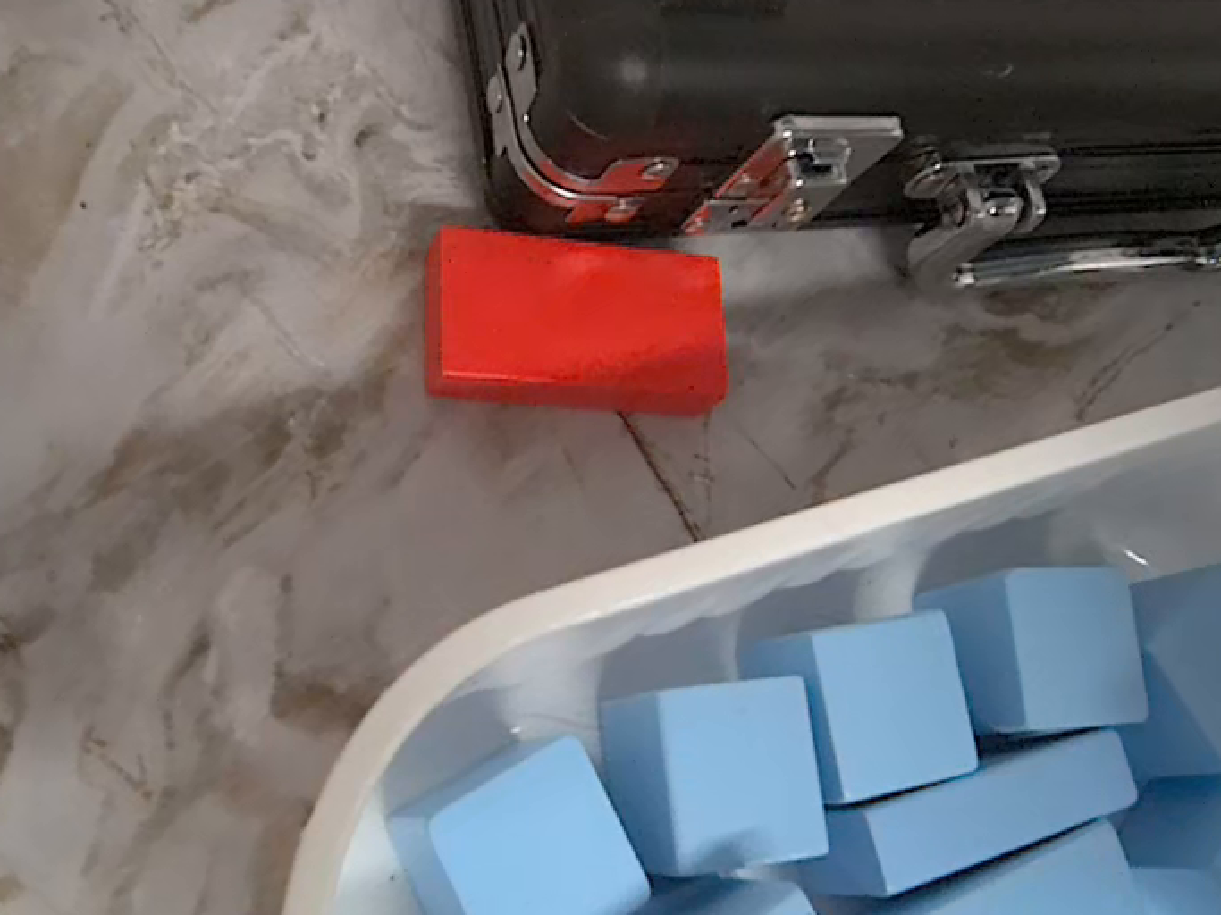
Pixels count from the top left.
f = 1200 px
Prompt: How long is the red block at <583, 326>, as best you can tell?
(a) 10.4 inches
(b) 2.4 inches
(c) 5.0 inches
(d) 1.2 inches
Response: b

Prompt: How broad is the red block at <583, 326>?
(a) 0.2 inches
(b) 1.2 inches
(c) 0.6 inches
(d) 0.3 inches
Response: b

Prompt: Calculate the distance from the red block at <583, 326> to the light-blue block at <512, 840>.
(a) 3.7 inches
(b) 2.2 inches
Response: a

